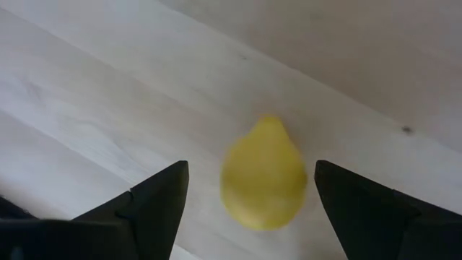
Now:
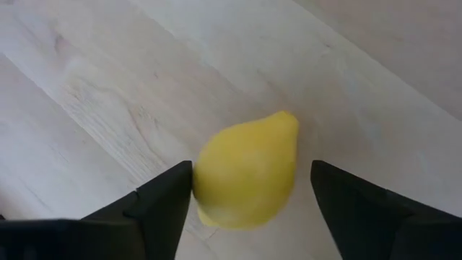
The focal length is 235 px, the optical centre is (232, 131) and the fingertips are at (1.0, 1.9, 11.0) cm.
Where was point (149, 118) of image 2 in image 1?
[128, 140]
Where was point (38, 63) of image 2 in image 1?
[23, 108]
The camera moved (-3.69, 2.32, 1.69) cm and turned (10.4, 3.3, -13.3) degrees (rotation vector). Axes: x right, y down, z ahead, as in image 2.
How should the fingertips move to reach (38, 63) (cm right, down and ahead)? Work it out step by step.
In image 1: (23, 108)
Lens distortion: small
With the camera's turn undone = (23, 108) rotated by (-10.4, -3.3, 13.3) degrees = (9, 100)
Parallax in y = 100 - 63 = 37 px
Pixels from centre = 100 - 131 = -31 px
Depth = (focal length × move down - pixels from centre × move ahead) / parallax = (235 × 2.32 - (-31) × 1.69) / 37 = (545.2 - (-52.39)) / 37 = 597.59 / 37 = 16.2 cm
Right of the camera ≈ -13.6 cm
Down from the camera ≈ -4.8 cm
From the fingertips = (right, down, depth) - fingertips = (-13.6, -4.8, 16.2) - (1.0, 1.9, 11.0) = (-14.6, -6.7, 5.2) cm
Between the fingers? no
